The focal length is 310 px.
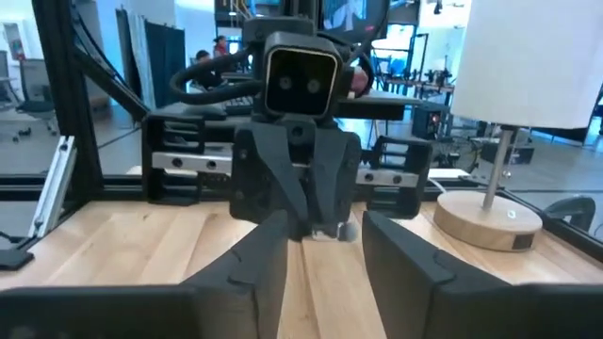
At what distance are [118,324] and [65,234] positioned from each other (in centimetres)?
46.6

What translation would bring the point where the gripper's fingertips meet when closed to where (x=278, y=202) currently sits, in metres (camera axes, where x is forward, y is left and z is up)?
(0.035, 0.020, 0.003)

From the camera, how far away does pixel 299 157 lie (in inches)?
7.85

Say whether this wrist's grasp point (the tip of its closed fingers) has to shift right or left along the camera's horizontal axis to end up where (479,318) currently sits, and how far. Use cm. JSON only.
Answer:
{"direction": "right", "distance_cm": 1.9}

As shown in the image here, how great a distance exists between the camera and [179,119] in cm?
18.9

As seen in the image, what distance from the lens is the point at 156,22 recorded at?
445.9 cm

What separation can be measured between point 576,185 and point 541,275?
3.54 metres

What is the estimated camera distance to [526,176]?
10.340 feet

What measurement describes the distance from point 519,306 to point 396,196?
180 mm

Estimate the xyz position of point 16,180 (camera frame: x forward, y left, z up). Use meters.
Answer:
(0.507, 0.471, -0.016)

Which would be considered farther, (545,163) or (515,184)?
(545,163)

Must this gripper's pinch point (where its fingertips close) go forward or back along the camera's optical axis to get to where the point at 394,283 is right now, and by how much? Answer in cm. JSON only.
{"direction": "back", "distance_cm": 2.9}

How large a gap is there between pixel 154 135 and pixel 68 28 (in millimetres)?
361

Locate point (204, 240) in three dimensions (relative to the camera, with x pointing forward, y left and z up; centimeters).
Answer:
(40.0, 12.3, -9.1)

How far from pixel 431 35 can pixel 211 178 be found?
4844 millimetres

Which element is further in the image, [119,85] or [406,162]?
[119,85]

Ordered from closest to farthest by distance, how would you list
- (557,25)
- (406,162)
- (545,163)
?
(406,162) < (557,25) < (545,163)

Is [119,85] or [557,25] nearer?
[557,25]

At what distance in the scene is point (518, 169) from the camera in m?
3.35

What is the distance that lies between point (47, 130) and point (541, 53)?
15.845 feet

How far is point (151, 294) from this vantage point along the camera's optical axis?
0.04m

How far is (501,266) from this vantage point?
0.38 meters

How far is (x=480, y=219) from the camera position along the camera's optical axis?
42.4 centimetres

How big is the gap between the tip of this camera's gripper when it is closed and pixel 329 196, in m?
0.03

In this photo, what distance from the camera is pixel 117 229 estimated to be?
41.4 cm

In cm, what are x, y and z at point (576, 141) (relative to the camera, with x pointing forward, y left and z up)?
(476.5, -435.7, 45.6)

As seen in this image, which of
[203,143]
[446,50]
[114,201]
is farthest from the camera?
[446,50]
